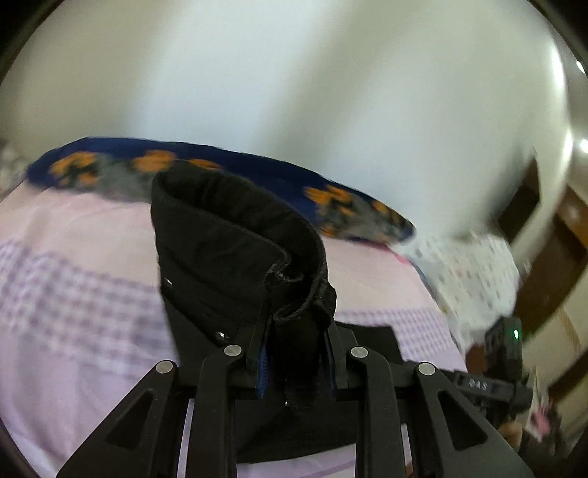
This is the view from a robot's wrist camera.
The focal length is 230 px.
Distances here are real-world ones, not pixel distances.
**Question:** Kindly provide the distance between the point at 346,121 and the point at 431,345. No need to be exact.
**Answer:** 61 cm

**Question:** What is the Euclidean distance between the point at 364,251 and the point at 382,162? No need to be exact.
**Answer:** 29 cm

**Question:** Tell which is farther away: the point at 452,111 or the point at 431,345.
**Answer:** The point at 452,111

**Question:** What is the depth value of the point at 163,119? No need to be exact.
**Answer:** 40 cm

